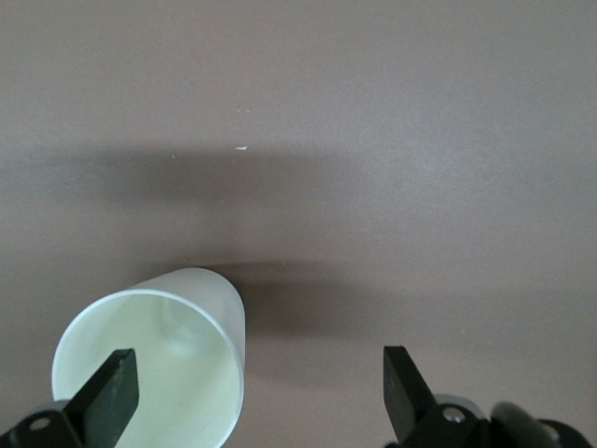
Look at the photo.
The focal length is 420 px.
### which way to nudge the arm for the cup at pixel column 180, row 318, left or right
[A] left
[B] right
A

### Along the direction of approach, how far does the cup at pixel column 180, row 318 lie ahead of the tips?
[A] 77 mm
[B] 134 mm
A

